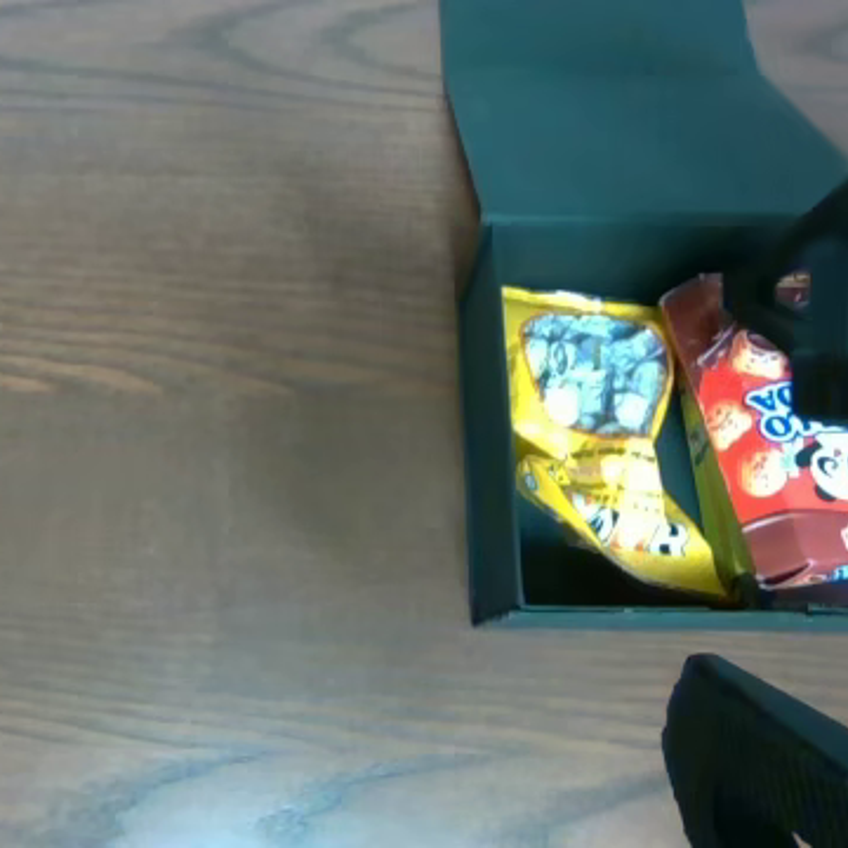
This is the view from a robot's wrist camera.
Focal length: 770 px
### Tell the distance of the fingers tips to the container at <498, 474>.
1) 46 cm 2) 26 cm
2

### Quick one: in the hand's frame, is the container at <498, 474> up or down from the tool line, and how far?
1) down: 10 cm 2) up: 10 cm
1

